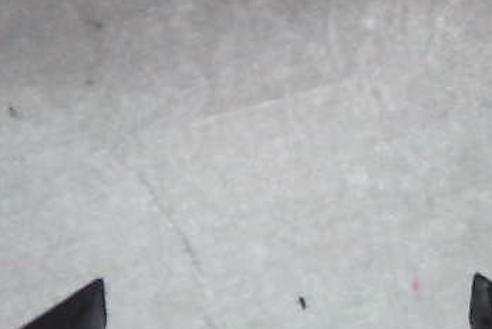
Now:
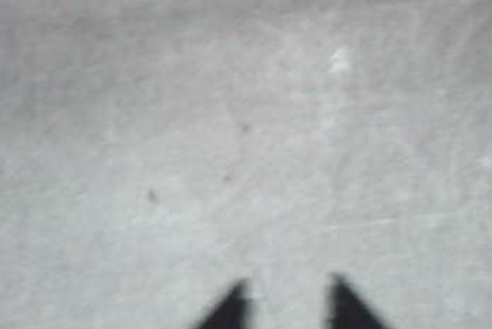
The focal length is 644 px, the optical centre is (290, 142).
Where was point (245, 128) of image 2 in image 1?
[97, 26]
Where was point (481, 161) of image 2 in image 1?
[363, 22]
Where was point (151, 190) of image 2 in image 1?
[10, 106]
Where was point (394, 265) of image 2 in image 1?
[285, 148]
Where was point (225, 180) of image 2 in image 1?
[86, 84]
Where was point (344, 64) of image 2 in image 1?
out of view
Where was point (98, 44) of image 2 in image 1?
out of view
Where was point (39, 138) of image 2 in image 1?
out of view
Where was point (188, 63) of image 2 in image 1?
out of view
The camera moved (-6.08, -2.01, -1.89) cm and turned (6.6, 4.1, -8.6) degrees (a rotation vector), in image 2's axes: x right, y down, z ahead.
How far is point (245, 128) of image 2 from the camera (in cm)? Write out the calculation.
In image 1: (97, 26)
Lens distortion: small
Without the rotation = (97, 26) rotated by (-6.6, -4.1, 8.6) degrees = (64, 68)
Shift in x = 64 - 245 = -181 px
Pixels from centre = 64 - 290 = -226 px
Depth = (focal length * move right - pixels from centre * move ahead) / shift = (644 * (-6.08) - (-226) * (-1.89)) / (-181) = (-3915.52 - 427.14) / (-181) = -4342.66 / (-181) = 24.0 cm
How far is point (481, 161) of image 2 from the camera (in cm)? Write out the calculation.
In image 1: (363, 22)
Lens distortion: small
Without the rotation = (363, 22) rotated by (-6.6, -4.1, 8.6) degrees = (327, 106)
Shift in x = 327 - 481 = -154 px
Pixels from centre = 327 - 290 = 37 px
Depth = (focal length * move right - pixels from centre * move ahead) / shift = (644 * (-6.08) - 37 * (-1.89)) / (-154) = (-3915.52 - (-69.93)) / (-154) = -3845.59 / (-154) = 25.0 cm
